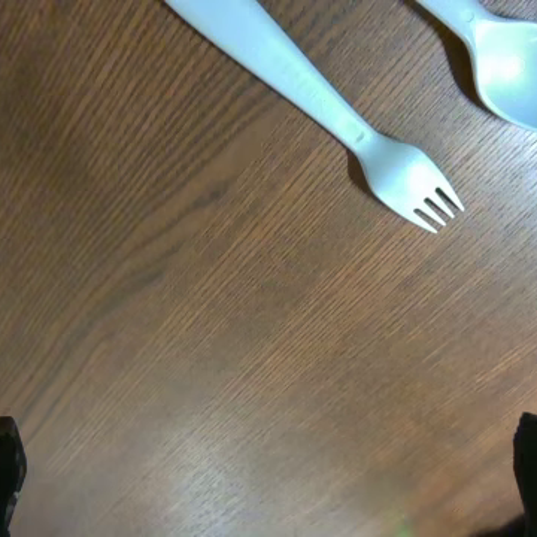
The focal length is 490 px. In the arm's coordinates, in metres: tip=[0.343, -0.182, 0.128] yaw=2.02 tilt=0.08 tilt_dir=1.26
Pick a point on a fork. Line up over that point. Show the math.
Fork: pixel (407, 184)
Going straight down, the gripper lands at: (241, 203)
Error right in the image: about 0.070 m
Error up in the image: about 0.012 m
Image right, in the arm's axes = (cos(yaw), sin(yaw)) = (cos(2.02), sin(2.02)) = (-0.434, 0.901)
Image up, in the arm's axes = (-sin(yaw), cos(yaw)) = (-0.901, -0.434)
Move = error right * image right + error up * image up = 0.070 * (-0.434, 0.901) + 0.012 * (-0.901, -0.434) = (-0.041, 0.058) m
Target = tip + move = (0.343, -0.182) + (-0.041, 0.058) = (0.302, -0.124) m
Length of the move = sqrt((-0.041)^2 + 0.058^2) = 0.071 m
Lined up to begin with (within 0.02 m)? 0.071 >= 0.02, so no
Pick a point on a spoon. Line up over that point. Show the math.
Spoon: pixel (531, 82)
Going straight down, the gripper lands at: (241, 203)
Error right in the image: about 0.114 m
Error up in the image: about 0.052 m
Image right, in the arm's axes = (cos(yaw), sin(yaw)) = (cos(2.02), sin(2.02)) = (-0.434, 0.901)
Image up, in the arm's axes = (-sin(yaw), cos(yaw)) = (-0.901, -0.434)
Move = error right * image right + error up * image up = 0.114 * (-0.434, 0.901) + 0.052 * (-0.901, -0.434) = (-0.096, 0.080) m
Target = tip + move = (0.343, -0.182) + (-0.096, 0.080) = (0.247, -0.102) m
Length of the move = sqrt((-0.096)^2 + 0.080^2) = 0.125 m
Lined up to begin with (within 0.02 m)? 0.125 >= 0.02, so no
